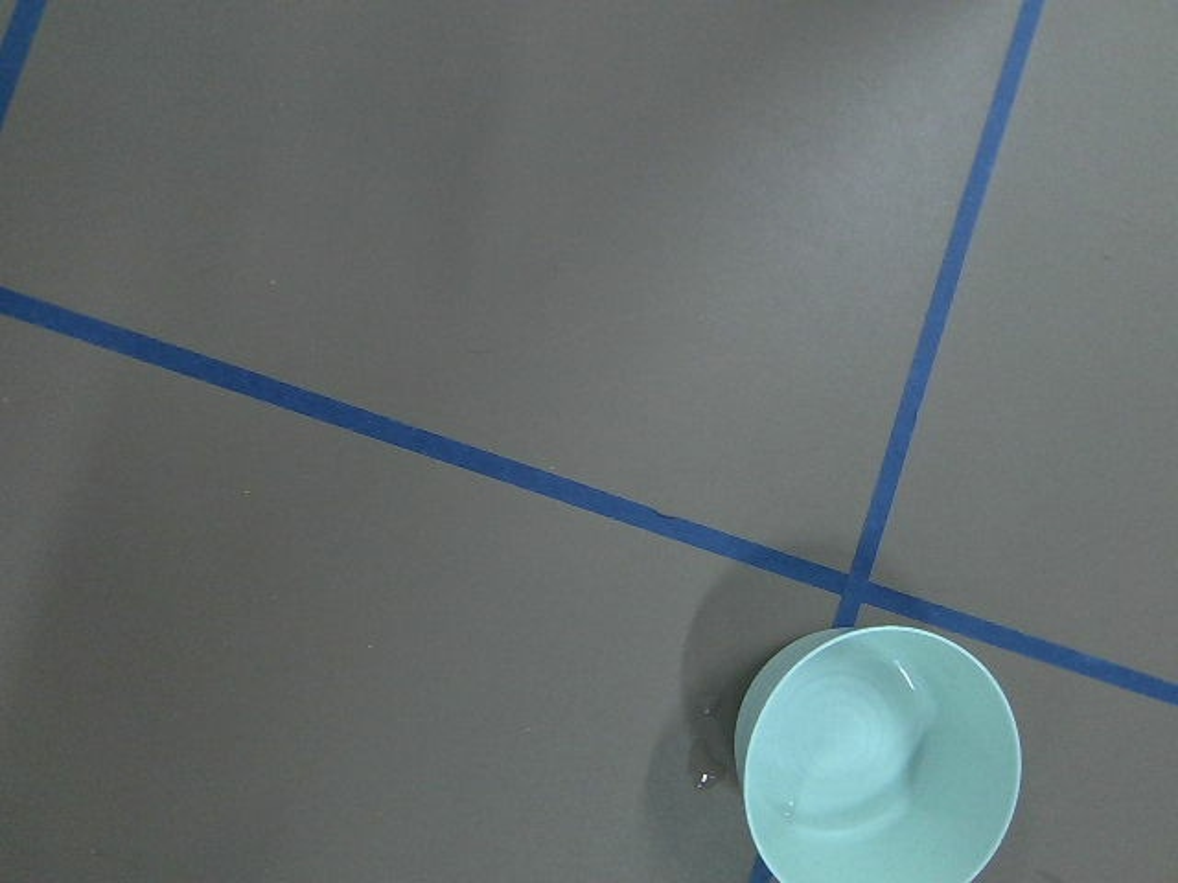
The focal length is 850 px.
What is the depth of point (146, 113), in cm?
34.0
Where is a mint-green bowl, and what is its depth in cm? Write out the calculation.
Pixel: (880, 758)
Endpoints: (737, 754), (1020, 754)
Span in pixels = 1020 - 737 = 283 px
Actual span ≈ 11.8 cm
Distance = focal length · actual span / span in pixels = 850 · 11.8 / 283 = 35.4 cm
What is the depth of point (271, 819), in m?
0.35
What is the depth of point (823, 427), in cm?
38.3
